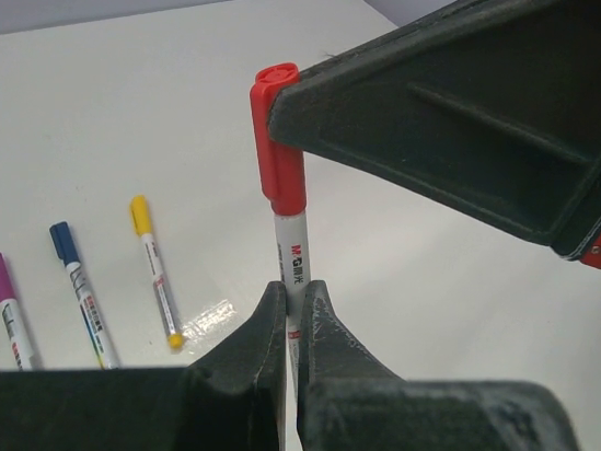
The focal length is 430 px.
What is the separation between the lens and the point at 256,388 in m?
0.063

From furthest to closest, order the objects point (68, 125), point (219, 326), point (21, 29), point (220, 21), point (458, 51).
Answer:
point (220, 21), point (21, 29), point (68, 125), point (219, 326), point (458, 51)

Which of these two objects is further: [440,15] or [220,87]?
[220,87]

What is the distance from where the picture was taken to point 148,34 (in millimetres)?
547

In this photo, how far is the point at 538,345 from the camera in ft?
1.256

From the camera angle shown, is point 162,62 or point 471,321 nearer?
point 471,321

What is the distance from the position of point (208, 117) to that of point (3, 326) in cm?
27.6

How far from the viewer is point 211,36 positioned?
1.889 feet

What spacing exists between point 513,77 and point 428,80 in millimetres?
21

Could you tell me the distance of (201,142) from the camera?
44.8 cm

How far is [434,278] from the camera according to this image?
0.405 meters

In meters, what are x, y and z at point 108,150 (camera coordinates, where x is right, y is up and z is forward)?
(-0.184, 0.072, 0.416)

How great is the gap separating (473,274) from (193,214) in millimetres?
278

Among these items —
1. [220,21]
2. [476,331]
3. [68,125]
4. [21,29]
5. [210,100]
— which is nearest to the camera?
[476,331]

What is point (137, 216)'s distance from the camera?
1.207 ft

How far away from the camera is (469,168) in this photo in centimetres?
11.0

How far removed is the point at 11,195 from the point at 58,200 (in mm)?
36

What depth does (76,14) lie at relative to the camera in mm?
559

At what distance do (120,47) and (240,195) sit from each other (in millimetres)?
266

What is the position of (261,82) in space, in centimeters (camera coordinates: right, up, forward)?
(-1.0, 3.7, 11.0)

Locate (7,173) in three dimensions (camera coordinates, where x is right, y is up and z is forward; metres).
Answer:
(-0.253, 0.045, 0.376)

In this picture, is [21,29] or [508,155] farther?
[21,29]

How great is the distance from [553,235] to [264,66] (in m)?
0.511
